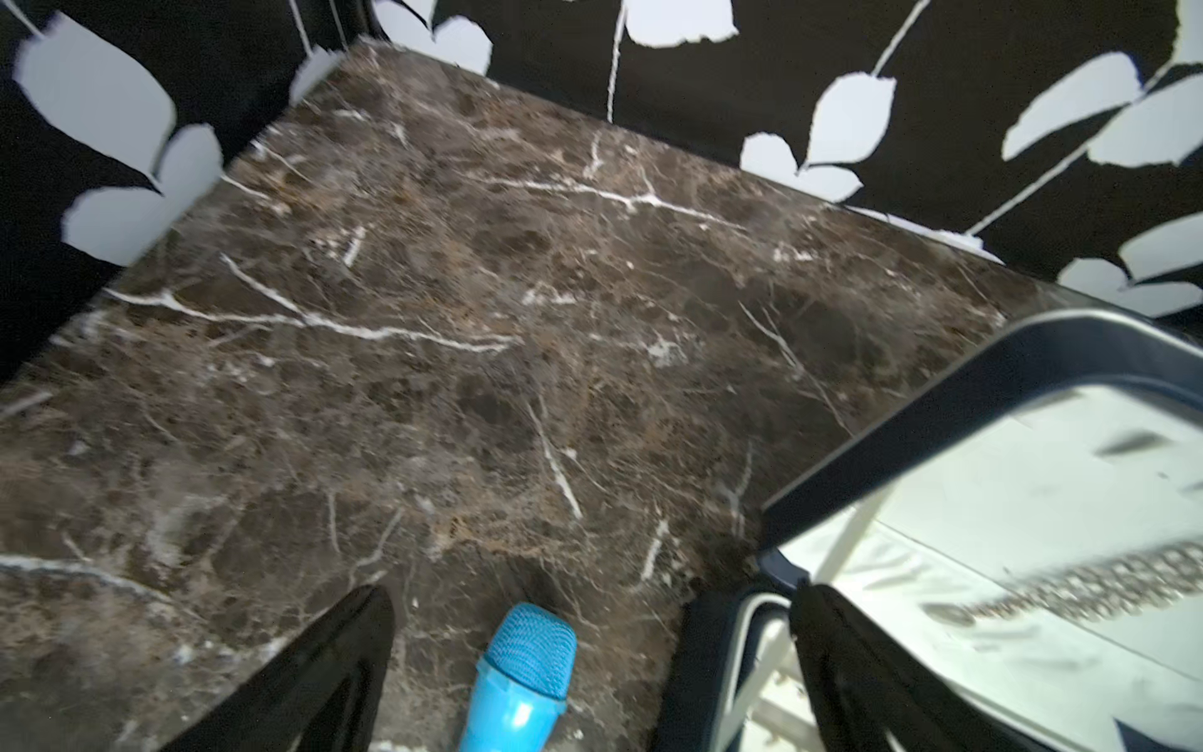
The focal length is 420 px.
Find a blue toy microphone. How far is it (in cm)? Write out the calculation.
Location: (524, 667)
Edge pixels: (478, 674), (566, 693)
Apparent size = sqrt((566 - 478)^2 + (693 - 674)^2) = 90 px
Actual size ≈ 4.4 cm
Distance = focal length * actual size / apparent size = 420 * 4.4 / 90 = 20.5 cm
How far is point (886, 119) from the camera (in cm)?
41.9
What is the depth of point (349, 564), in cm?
25.2
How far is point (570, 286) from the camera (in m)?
0.364
